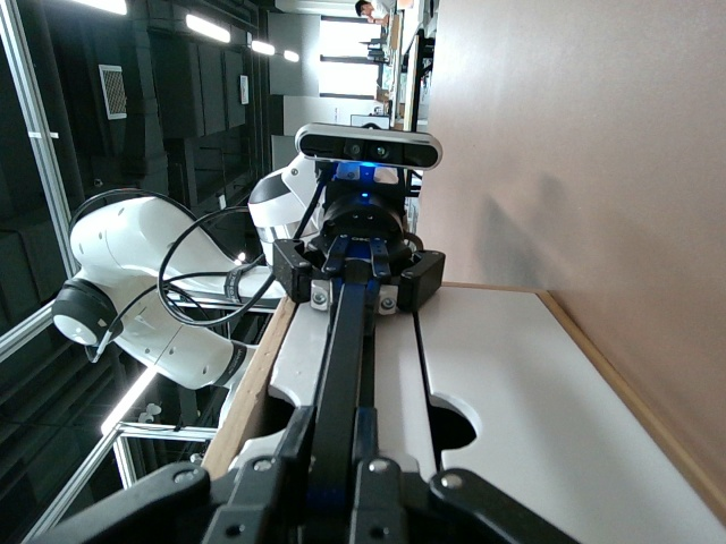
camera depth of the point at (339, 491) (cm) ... 12.6
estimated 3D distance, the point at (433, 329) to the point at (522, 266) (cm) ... 18.0
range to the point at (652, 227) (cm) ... 22.7
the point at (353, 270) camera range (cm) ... 27.3
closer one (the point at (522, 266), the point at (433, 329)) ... point at (433, 329)
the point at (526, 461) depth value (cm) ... 17.9
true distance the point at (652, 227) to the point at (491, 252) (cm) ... 29.9
